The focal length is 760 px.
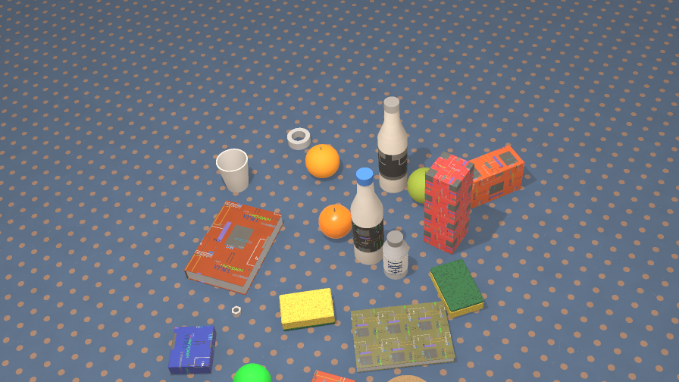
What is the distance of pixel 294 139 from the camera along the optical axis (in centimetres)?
173.4

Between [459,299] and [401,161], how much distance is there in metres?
0.31

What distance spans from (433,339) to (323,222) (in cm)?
32.0

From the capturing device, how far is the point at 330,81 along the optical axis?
186.1cm

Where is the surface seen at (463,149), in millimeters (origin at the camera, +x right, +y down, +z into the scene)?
(274, -91, 1675)

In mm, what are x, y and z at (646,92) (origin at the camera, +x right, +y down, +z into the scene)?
(712, -228, 1757)

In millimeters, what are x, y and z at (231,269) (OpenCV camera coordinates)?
(-209, 152, 1463)

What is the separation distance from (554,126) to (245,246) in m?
0.75

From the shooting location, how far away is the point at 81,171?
1.71 m

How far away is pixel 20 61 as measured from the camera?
200.0 centimetres

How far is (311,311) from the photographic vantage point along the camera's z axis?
1.39 m

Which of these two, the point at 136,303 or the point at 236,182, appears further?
the point at 236,182

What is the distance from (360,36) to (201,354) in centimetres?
98.4

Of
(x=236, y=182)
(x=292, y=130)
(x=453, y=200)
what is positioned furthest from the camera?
(x=292, y=130)

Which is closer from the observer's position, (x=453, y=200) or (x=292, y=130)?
(x=453, y=200)

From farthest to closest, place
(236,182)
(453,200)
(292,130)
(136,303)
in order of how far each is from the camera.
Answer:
(292,130), (236,182), (136,303), (453,200)

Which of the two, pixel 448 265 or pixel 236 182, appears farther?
pixel 236 182

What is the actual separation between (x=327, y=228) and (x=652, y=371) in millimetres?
638

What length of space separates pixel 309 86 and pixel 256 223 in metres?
0.46

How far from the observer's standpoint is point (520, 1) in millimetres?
2028

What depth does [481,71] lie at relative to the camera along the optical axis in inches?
72.72

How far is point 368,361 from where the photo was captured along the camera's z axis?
1.33 metres

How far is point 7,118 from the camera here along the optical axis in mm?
1851
